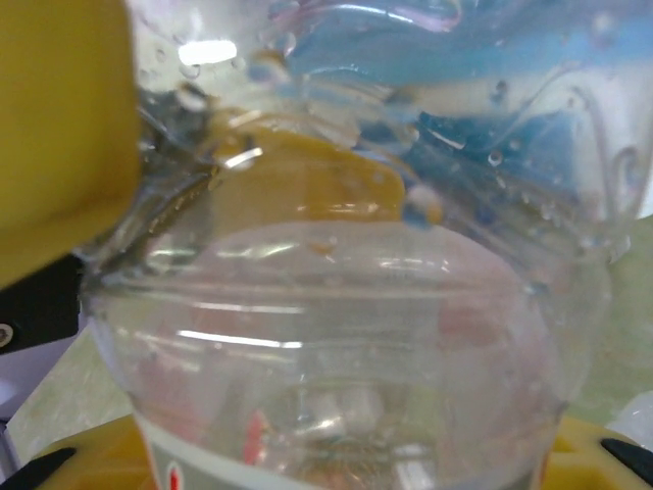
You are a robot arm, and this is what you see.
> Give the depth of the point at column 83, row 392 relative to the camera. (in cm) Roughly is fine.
About 52 centimeters
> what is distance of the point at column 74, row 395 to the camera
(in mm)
About 523 millimeters
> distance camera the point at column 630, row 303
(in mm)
About 278 millimeters
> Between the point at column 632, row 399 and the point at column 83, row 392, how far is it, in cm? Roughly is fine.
About 59 centimeters
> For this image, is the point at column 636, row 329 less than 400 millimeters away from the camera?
Yes
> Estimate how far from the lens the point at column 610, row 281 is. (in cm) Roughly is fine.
About 29 centimeters
